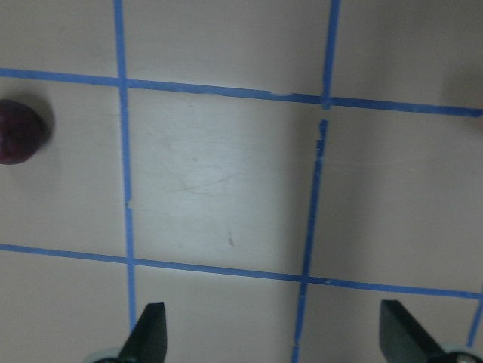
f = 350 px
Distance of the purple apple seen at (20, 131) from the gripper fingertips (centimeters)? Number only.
36.8

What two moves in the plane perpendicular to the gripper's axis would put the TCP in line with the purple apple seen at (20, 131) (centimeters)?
left 26.4; up 8.8

